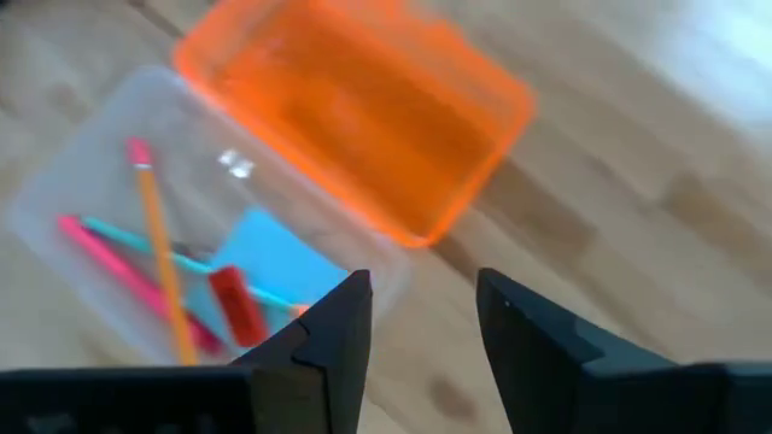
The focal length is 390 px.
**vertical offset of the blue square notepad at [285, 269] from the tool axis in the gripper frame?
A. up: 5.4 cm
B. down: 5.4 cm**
B. down: 5.4 cm

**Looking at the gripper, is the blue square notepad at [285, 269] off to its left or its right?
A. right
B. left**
B. left

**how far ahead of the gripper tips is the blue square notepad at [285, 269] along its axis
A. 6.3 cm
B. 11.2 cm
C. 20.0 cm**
B. 11.2 cm

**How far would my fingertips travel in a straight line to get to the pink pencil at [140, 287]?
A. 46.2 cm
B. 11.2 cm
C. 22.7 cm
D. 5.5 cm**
C. 22.7 cm

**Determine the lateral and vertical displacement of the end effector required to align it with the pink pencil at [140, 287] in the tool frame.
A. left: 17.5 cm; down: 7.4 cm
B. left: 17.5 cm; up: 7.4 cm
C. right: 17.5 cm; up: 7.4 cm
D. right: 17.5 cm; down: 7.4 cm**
A. left: 17.5 cm; down: 7.4 cm

